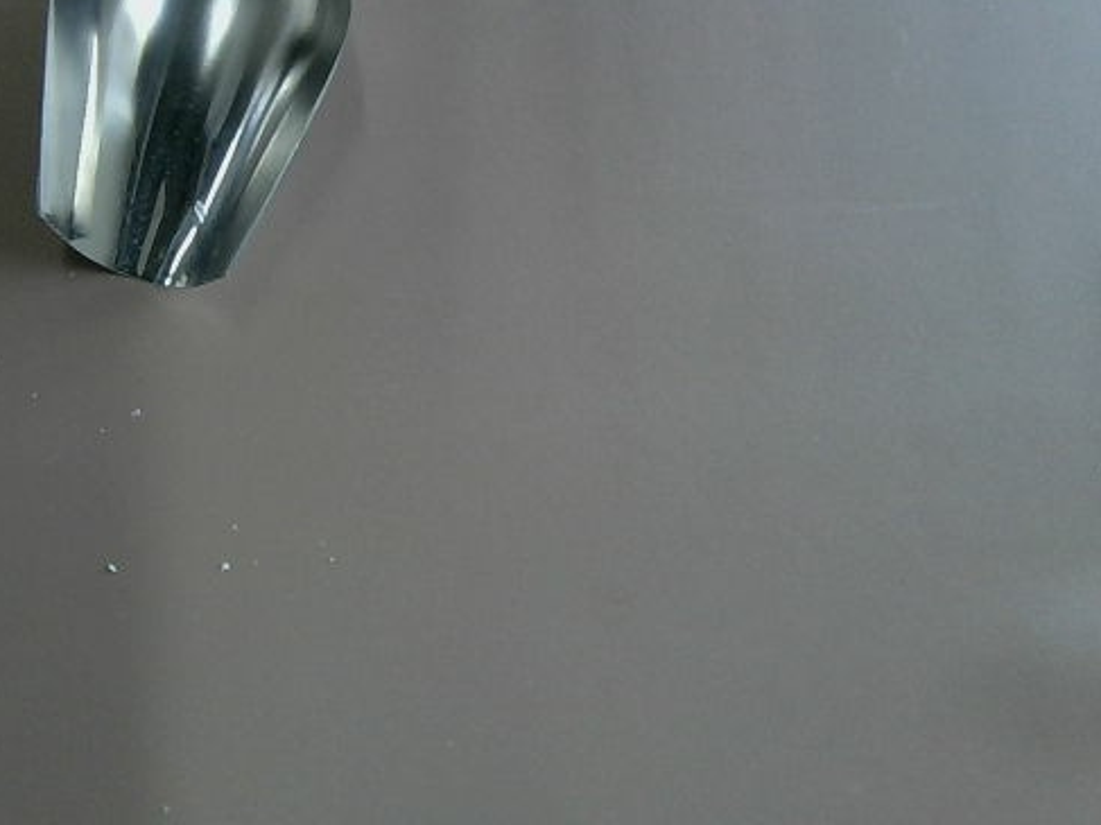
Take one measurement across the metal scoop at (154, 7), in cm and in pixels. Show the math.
Physical span ≈ 9.9 cm
Endpoints: (47, 1), (349, 20)
Span in the image = √((349 - 47)² + (20 - 1)²) = 303 px
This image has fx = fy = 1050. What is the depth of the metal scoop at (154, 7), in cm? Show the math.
Depth = focal length · physical span / span in the image = 1050 · 9.9 / 303 = 34.3 cm
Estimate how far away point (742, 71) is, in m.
0.394
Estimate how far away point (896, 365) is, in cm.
39.5
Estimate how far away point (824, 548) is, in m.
0.390
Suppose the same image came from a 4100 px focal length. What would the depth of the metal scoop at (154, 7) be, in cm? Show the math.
Depth = focal length · physical span / span in the image = 4100 · 9.9 / 303 = 134.0 cm
